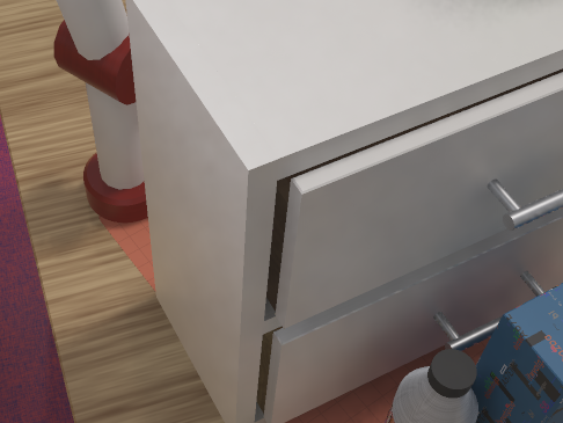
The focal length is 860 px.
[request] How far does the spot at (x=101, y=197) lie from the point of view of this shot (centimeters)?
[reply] Roughly 81.8 centimeters
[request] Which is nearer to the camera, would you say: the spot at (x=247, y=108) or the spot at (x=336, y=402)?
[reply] The spot at (x=247, y=108)
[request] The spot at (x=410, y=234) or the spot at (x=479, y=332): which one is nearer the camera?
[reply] The spot at (x=410, y=234)
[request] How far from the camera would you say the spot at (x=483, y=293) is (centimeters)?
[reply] Roughly 71.1 centimeters
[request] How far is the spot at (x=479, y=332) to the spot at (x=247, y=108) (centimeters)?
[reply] Roughly 31.5 centimeters
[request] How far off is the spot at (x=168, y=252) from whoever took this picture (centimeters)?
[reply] Roughly 67.6 centimeters
